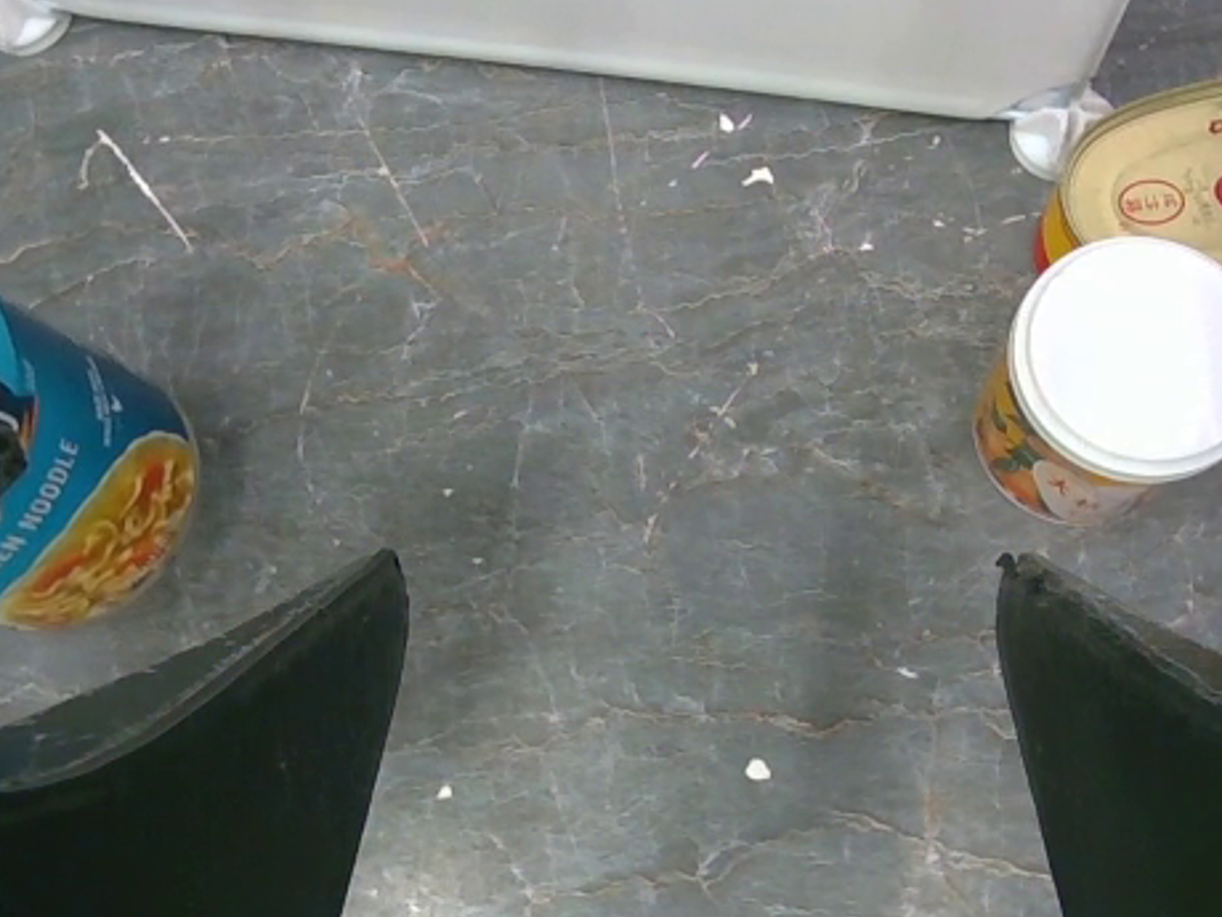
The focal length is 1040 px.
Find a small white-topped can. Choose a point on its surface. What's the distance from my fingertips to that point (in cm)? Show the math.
Where the fingertips would meet: at (696, 591), depth ≈ 14.9 cm
Small white-topped can: at (1130, 378), depth ≈ 26.5 cm
Ahead = object depth - fingertip depth = 26.5 - 14.9 = 11.6 cm
Right of the fingertips ≈ 11.0 cm
Down from the fingertips ≈ -4.1 cm
Distance = sqrt(ahead^2 + right^2 + down^2) = sqrt(11.6^2 + 11.0^2 + (-4.1)^2) = 16.5 cm
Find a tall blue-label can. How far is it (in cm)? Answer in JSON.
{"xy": [75, 538], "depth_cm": 26.3}
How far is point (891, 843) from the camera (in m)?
0.310
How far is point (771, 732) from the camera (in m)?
0.321
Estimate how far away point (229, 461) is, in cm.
35.7
